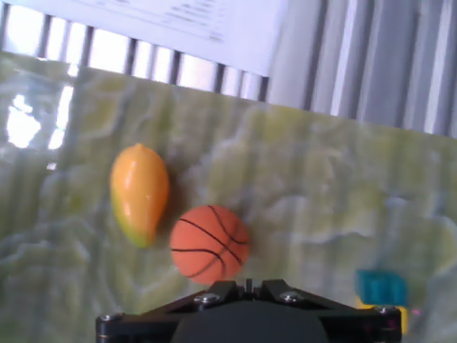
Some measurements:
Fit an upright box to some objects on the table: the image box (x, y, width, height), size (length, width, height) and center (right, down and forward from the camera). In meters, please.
1. yellow toy mango: [110, 144, 59, 104]; [0.081, 0.045, 0.032]; [-0.070, 0.021, 0.362] m

